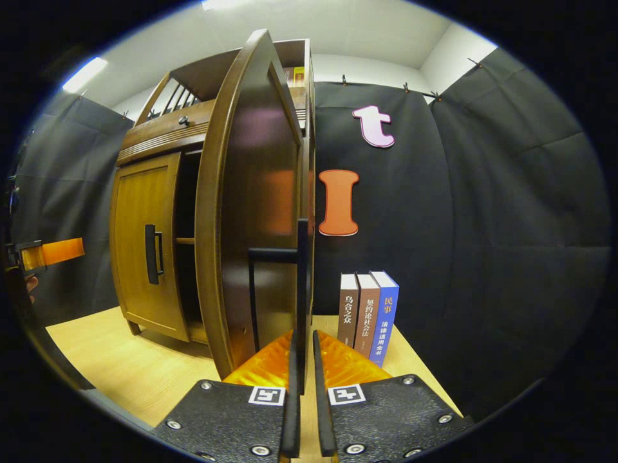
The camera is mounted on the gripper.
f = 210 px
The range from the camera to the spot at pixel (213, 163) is 11 centimetres.
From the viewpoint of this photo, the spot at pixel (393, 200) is 86 centimetres away.
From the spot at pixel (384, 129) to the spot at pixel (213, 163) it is 104 centimetres.
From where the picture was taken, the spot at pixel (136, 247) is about 40 centimetres away.
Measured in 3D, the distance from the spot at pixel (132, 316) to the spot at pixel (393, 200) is 113 centimetres.
